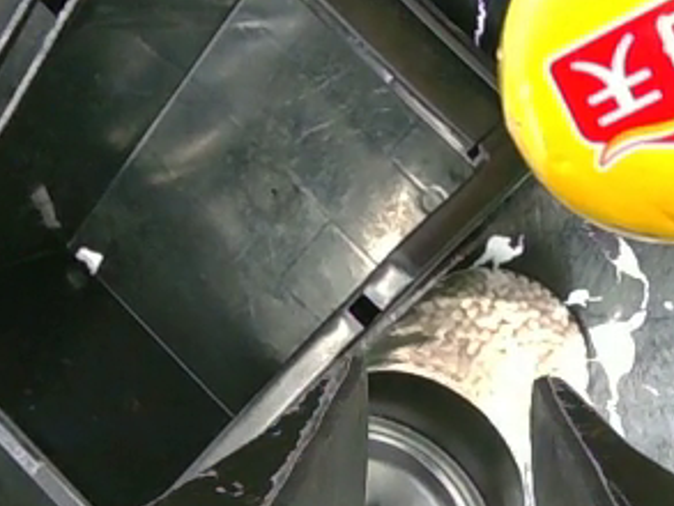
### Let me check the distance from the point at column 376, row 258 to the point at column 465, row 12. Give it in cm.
8.6 centimeters

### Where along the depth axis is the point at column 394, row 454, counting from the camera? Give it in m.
0.198 meters

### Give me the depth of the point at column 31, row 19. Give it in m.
0.244 meters

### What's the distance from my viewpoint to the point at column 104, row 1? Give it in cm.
24.6 centimeters

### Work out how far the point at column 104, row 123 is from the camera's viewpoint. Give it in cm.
30.2 centimeters

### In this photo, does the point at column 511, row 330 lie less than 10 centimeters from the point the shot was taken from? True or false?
False

